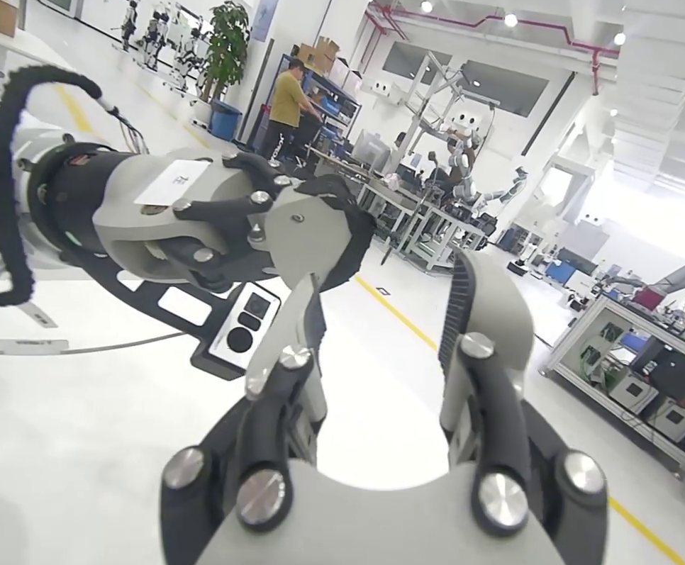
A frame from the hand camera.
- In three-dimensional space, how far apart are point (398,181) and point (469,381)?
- 447.6 cm
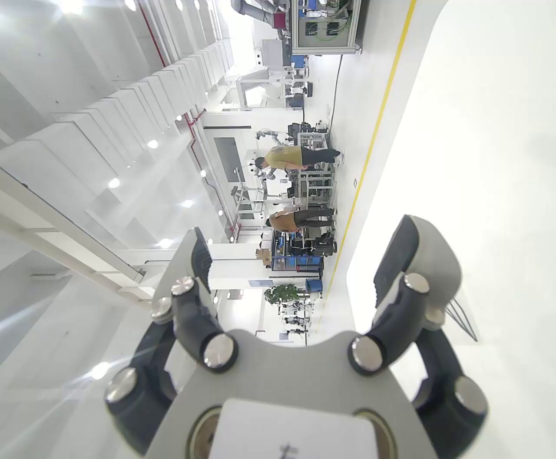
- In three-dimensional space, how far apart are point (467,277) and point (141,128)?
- 513.2 cm
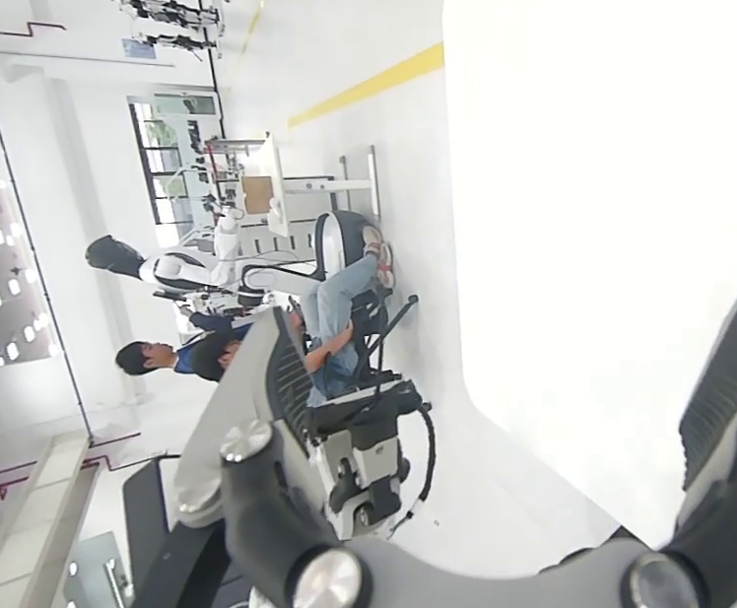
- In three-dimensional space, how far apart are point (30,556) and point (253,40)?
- 620.6 cm
